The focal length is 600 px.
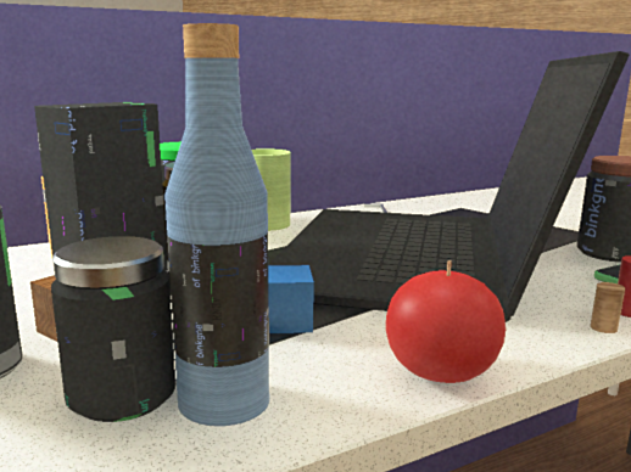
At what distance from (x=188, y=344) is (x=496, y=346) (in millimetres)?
197

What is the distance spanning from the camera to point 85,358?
34.2cm

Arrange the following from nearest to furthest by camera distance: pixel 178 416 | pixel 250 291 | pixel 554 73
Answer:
pixel 250 291 → pixel 178 416 → pixel 554 73

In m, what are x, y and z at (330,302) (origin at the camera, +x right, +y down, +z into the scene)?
(0.014, 0.061, 0.544)

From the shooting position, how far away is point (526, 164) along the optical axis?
0.664 meters

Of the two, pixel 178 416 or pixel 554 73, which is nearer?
pixel 178 416

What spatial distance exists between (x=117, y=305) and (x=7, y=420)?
0.359 feet

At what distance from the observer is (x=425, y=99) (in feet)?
4.065

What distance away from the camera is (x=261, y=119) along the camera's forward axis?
3.472 ft

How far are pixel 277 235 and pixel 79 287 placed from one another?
0.466 meters

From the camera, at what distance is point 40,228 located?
0.905 meters

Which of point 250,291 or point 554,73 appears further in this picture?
point 554,73

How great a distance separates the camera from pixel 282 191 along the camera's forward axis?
31.88 inches

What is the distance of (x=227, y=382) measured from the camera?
35.1 centimetres

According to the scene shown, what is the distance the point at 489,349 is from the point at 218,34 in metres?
0.252

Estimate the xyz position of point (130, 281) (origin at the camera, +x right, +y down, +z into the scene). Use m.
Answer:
(-0.107, 0.026, 0.339)

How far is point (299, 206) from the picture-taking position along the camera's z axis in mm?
1140

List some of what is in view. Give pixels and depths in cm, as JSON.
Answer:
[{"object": "cylinder", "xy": [607, 307], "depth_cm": 49.8}, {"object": "box", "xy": [101, 172], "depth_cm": 55.9}, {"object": "jar", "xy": [113, 327], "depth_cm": 33.8}]
